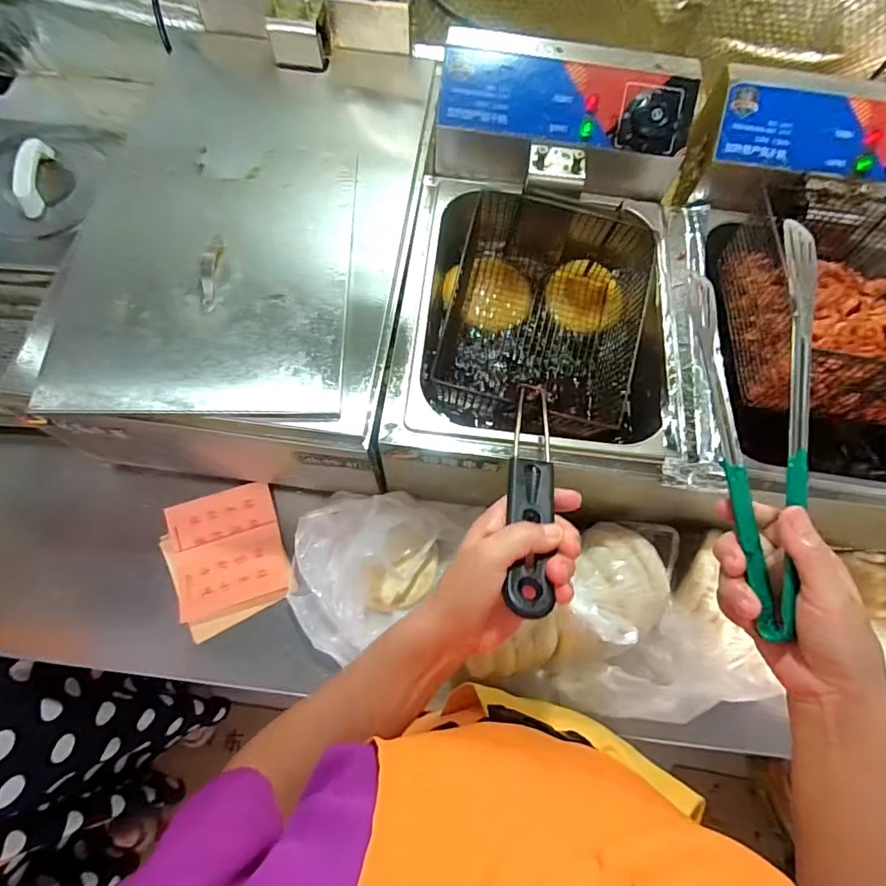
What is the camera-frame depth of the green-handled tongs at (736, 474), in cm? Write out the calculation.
Edges: (784, 221), (765, 642)
Actual span parallel to the image plane ~ 30.7 cm
Span in the image = sqrt((784 - 765)**2 + (642 - 221)**2) = 421 px
Focal length ~ 510 px
Depth = focal length * actual span / span in the image = 510 * 30.7 / 421 = 37.2 cm
